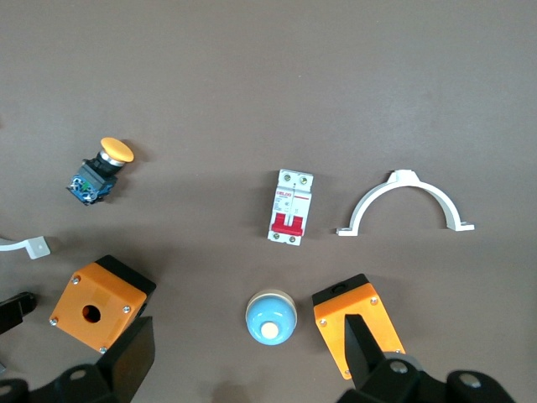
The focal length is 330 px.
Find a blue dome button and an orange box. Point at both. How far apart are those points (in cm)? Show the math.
Blue dome button: at (270, 317), depth ≈ 37.1 cm
Orange box: at (336, 332), depth ≈ 34.4 cm
Difference in the image plane ≈ 7.0 cm
Depth difference = 37.1 - 34.4 = 2.7 cm
Straight-line distance = sqrt(difference in the image plane^2 + depth difference^2) = sqrt(7.0^2 + 2.7^2) = 7.5 cm
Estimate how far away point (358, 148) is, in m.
0.376
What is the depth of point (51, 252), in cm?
42.0
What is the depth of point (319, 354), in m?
0.418
